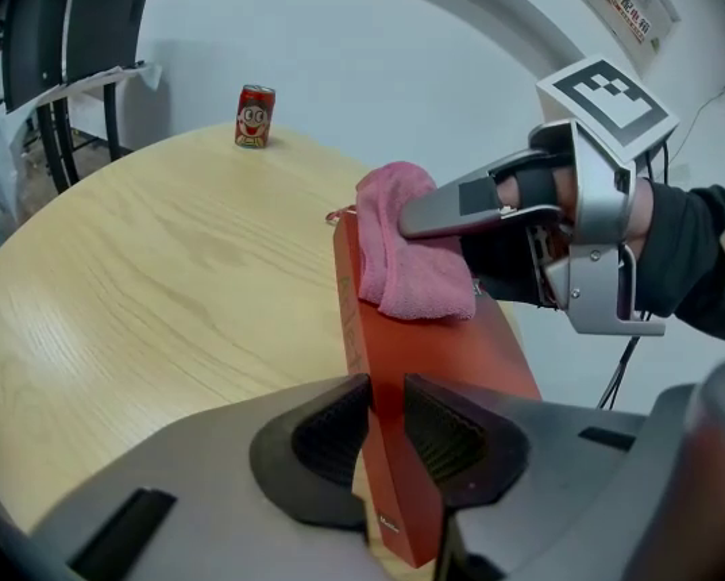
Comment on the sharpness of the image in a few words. Slightly soft, with wide-angle distortion.
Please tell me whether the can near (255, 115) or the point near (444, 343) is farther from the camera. The can.
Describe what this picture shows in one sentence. A hand-worn gripper device presses a pink cloth against a long reddish-orange box held over a round wooden table, with a red drink can standing near the table's far edge.
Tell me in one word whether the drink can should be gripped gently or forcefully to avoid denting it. Gently
